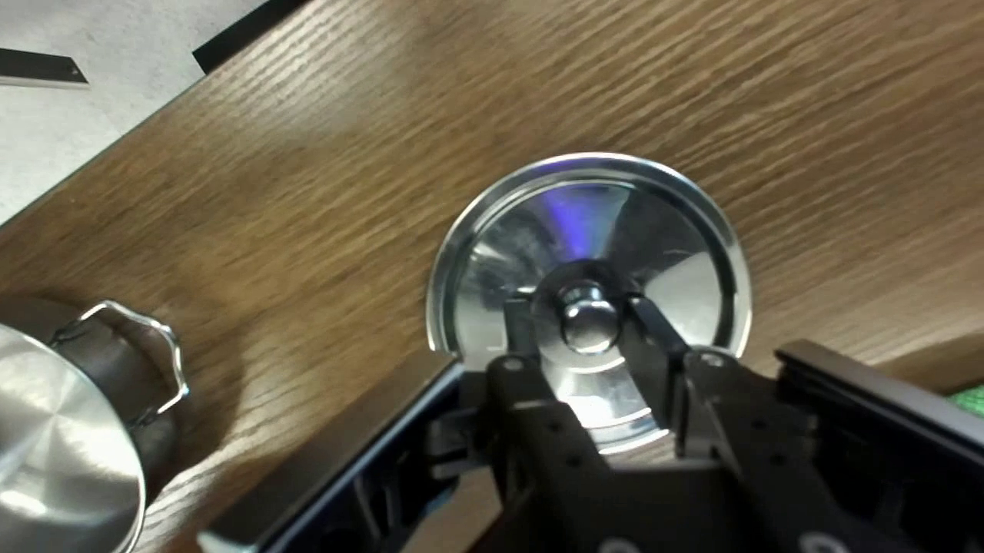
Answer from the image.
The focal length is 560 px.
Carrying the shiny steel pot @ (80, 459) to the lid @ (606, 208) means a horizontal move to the right in the frame.
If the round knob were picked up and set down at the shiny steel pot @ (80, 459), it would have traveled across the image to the left.
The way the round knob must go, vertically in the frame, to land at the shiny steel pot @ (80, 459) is down.
